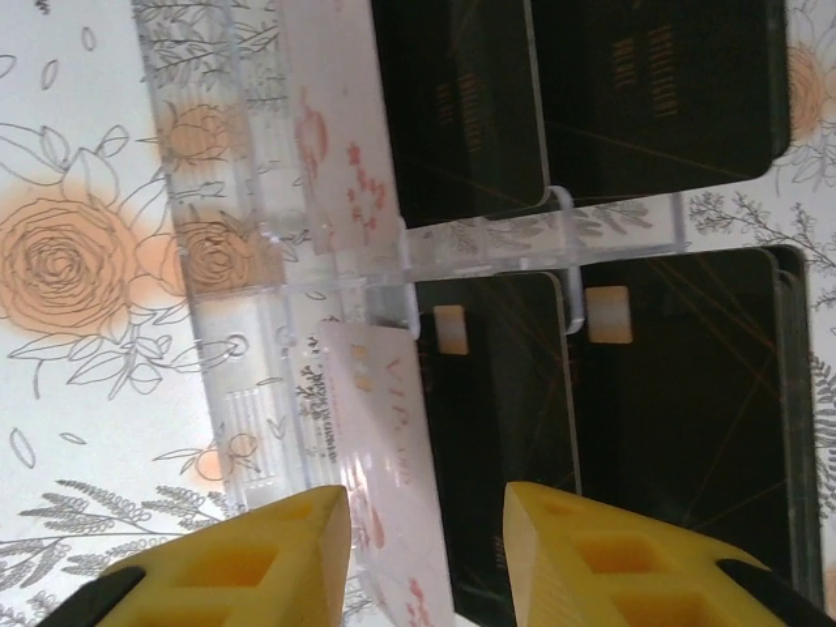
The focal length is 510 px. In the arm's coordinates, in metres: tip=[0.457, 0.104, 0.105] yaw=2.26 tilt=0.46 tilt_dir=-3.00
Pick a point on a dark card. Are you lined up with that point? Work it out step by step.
Dark card: pixel (494, 375)
Spot straight below the gripper: (361, 403)
Error right in the image ≈ 0.016 m
Error up in the image ≈ 0.021 m
Image right, in the arm's axes = (cos(yaw), sin(yaw)) = (cos(2.26), sin(2.26)) = (-0.636, 0.772)
Image up, in the arm's axes = (-sin(yaw), cos(yaw)) = (-0.772, -0.636)
Move = error right × image right + error up × image up = 0.016 × (-0.636, 0.772) + 0.021 × (-0.772, -0.636) = (-0.026, -0.001) m
New position = tip + move = (0.457, 0.104) + (-0.026, -0.001) = (0.431, 0.103) m
Length of the move = √((-0.026)² + (-0.001)²) = 0.026 m
Lined up (within 0.02 m)? 0.026 ≥ 0.02, so no
